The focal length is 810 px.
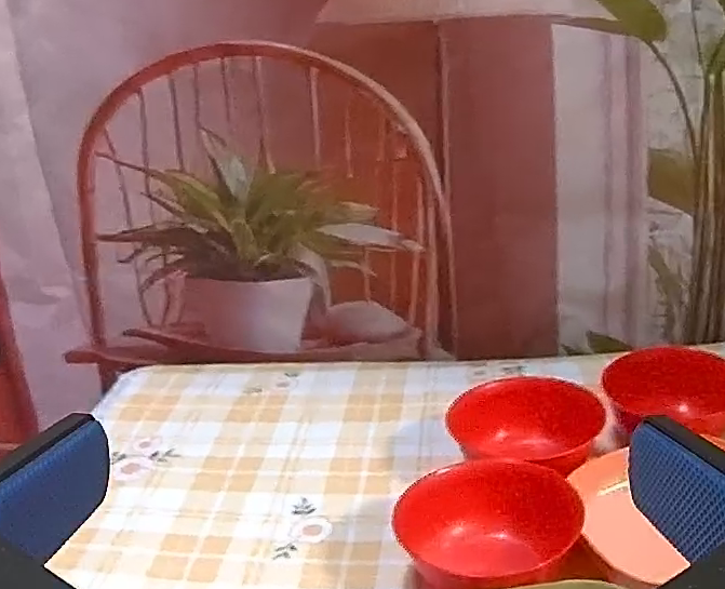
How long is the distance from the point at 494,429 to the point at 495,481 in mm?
98

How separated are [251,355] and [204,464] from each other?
27.5 cm

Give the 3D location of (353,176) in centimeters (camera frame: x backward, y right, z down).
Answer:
(-82.6, -0.9, -12.0)

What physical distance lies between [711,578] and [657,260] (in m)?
0.79

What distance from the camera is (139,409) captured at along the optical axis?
0.76m

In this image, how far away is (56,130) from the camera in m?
0.86

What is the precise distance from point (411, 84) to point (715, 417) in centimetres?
43.0

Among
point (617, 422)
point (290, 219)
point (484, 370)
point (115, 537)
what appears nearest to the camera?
point (115, 537)

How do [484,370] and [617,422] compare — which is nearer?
[617,422]

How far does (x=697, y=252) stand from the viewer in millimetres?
801

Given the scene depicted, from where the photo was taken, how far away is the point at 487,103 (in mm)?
776

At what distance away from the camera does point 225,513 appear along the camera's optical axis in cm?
59.2

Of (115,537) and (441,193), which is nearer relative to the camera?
(115,537)

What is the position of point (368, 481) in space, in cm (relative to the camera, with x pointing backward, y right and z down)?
(-61.6, 0.5, 14.5)

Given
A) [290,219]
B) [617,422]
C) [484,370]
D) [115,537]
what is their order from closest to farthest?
[115,537] → [617,422] → [484,370] → [290,219]

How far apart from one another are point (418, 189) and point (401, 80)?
0.373 ft

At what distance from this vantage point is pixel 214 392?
773 mm

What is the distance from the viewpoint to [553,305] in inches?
33.68

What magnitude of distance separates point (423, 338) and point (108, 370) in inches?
15.41

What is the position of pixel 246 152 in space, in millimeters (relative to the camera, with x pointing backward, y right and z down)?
(-832, -121, -147)

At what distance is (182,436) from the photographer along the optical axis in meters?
0.70

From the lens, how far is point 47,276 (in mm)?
930
